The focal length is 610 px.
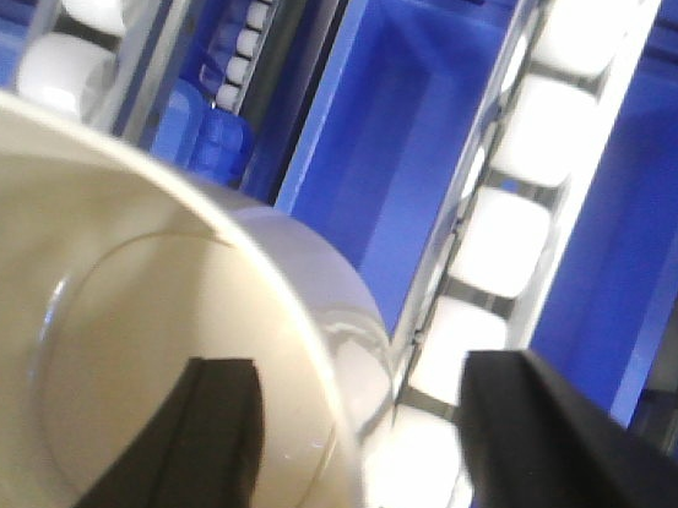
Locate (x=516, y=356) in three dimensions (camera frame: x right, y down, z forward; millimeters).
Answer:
(33, 19, 113)

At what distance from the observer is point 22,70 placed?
192mm

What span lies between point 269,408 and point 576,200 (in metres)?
0.115

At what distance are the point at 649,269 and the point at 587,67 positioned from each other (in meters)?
0.426

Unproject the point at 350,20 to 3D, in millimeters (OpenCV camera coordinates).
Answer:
(10, -215, 553)

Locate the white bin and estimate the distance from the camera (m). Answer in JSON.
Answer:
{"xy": [110, 326], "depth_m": 0.198}

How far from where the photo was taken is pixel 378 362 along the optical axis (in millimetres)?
132

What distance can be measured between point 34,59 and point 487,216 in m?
0.146

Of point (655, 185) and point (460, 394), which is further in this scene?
point (655, 185)

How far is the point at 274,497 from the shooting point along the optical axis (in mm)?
180

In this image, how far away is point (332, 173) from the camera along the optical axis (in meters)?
0.659

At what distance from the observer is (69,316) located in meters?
0.193

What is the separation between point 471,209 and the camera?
7.08 inches

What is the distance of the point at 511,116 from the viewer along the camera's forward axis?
180 mm

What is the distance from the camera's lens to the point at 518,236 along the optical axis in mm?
176

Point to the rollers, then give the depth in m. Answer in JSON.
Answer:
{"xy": [498, 239], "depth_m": 0.177}

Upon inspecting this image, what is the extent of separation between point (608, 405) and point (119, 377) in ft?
1.489

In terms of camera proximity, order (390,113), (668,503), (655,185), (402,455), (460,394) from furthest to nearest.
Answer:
(390,113), (655,185), (402,455), (460,394), (668,503)

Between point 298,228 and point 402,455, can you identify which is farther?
point 402,455
